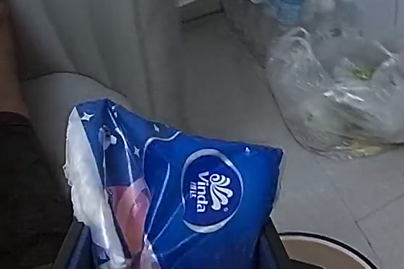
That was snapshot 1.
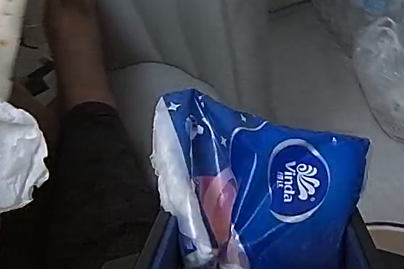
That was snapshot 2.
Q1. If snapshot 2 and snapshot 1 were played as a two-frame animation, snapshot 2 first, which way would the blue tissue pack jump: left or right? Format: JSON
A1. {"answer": "left"}

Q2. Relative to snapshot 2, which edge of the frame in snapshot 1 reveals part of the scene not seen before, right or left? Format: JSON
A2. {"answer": "right"}

